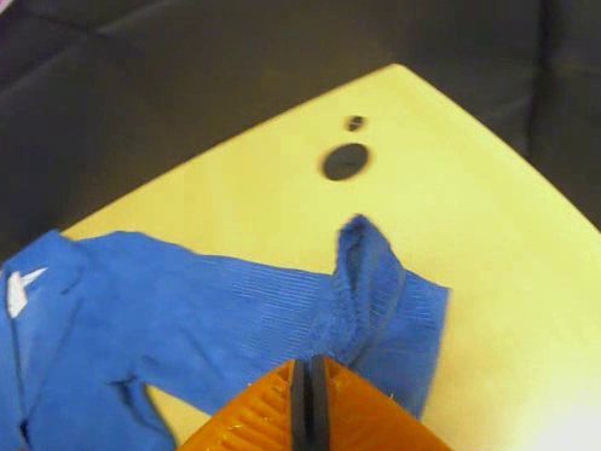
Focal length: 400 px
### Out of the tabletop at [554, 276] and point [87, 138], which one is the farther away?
point [87, 138]

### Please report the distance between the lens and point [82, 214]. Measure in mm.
499 mm

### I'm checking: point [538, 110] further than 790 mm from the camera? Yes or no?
no

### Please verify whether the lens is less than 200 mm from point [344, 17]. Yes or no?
no

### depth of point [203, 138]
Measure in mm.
471 mm

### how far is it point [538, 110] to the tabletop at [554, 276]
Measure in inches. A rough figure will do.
19 in

